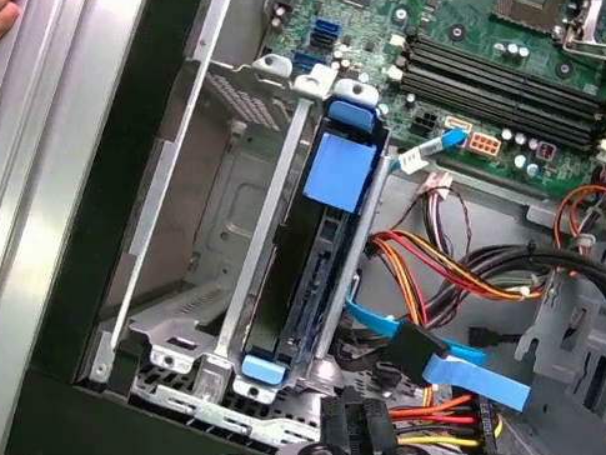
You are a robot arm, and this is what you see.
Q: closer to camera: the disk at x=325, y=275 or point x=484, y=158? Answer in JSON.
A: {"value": "disk at x=325, y=275"}
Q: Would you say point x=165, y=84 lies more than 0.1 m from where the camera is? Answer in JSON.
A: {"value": true}
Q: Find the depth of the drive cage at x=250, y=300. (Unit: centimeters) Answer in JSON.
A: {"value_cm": 20.1}
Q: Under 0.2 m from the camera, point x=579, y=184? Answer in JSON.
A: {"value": false}
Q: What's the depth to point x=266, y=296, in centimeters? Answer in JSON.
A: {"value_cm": 19.8}
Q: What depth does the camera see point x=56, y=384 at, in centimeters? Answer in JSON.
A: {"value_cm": 18.4}
